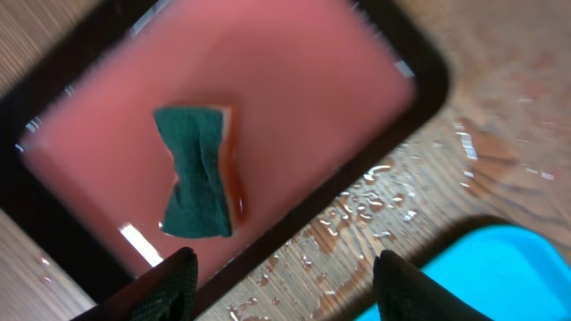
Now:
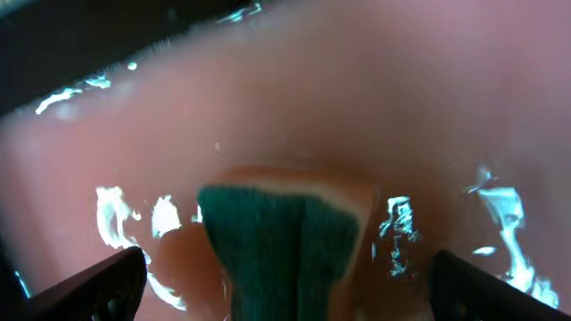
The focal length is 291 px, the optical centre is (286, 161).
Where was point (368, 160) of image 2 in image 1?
[205, 84]
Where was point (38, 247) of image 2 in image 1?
[67, 189]
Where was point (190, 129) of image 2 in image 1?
[122, 101]
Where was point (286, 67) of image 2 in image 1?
[154, 57]
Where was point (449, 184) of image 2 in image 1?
[241, 82]
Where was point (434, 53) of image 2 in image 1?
[213, 29]
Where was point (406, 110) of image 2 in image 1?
[212, 57]
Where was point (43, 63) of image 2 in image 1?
[42, 90]
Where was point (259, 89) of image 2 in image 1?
[146, 71]
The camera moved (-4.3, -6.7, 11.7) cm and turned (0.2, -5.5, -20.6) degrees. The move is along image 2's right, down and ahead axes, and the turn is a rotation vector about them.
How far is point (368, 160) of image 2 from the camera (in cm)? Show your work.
Match in image 1: (205, 84)
Lens distortion: small
Without the rotation = (205, 84) rotated by (-0.2, 5.5, 20.6) degrees = (265, 68)
Disparity in x = 265 - 368 = -103 px
Pixels from centre = 265 - 286 = -21 px
Depth = (focal length * move right - pixels from centre * move ahead) / disparity = (291 * (-4.3) - (-21) * 11.7) / (-103) = (-1251.3 - (-245.7)) / (-103) = -1005.6 / (-103) = 9.8 cm
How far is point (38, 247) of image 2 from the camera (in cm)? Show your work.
Match in image 1: (67, 189)
Lens distortion: small
Without the rotation = (67, 189) rotated by (-0.2, 5.5, 20.6) degrees = (111, 119)
Disparity in y = 119 - 247 = -128 px
Pixels from centre = 119 - 161 = -42 px
Depth = (focal length * move down - pixels from centre * move ahead) / disparity = (291 * (-6.7) - (-42) * 11.7) / (-128) = (-1949.7 - (-491.4)) / (-128) = -1458.3 / (-128) = 11.4 cm
